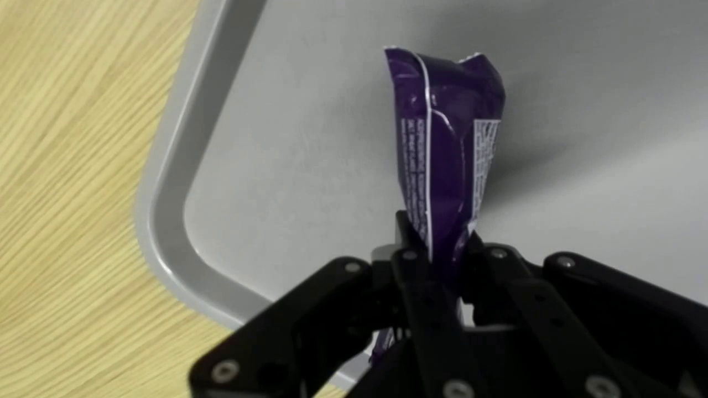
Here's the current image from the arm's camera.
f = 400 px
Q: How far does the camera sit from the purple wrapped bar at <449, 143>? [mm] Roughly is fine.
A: About 123 mm
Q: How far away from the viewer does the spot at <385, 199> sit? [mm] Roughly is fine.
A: About 208 mm
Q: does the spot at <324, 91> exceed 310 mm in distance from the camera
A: No
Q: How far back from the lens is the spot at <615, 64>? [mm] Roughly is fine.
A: About 169 mm
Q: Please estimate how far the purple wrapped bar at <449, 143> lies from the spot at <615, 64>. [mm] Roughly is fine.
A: About 100 mm
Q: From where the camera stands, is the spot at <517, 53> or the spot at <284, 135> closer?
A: The spot at <517, 53>
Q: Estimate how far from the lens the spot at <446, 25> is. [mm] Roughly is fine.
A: About 173 mm
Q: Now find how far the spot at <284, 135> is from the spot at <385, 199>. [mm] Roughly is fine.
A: About 61 mm
